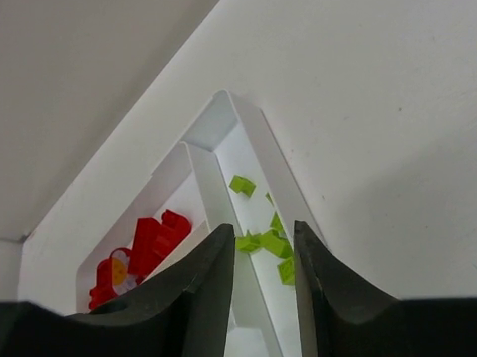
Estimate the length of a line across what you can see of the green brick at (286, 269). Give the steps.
Physical size ≈ 1.8 cm
Edge pixels: (286, 259), (286, 284)
Size in pixels = 284 - 259 = 25 px
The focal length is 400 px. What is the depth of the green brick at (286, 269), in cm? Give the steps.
Depth = focal length × physical size / size in pixels = 400 × 1.8 / 25 = 28.8 cm
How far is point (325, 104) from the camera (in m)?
0.34
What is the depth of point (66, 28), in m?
0.52
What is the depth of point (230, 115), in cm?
40.3
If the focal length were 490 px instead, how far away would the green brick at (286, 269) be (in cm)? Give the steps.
Depth = focal length × physical size / size in pixels = 490 × 1.8 / 25 = 35.3 cm
